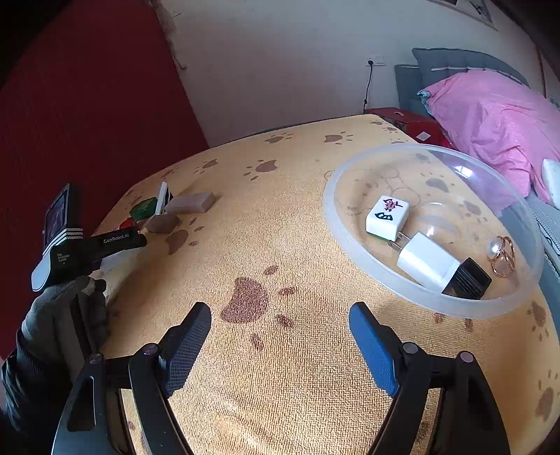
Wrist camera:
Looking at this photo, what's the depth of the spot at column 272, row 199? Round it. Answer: 0.26 meters
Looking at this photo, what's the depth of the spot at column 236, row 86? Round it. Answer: 1.19 meters
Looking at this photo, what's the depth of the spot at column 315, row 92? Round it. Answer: 1.23 meters
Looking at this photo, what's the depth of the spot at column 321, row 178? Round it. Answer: 0.26 meters
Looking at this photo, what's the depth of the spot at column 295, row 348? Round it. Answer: 0.13 meters
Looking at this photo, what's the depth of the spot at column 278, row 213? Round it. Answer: 0.23 meters
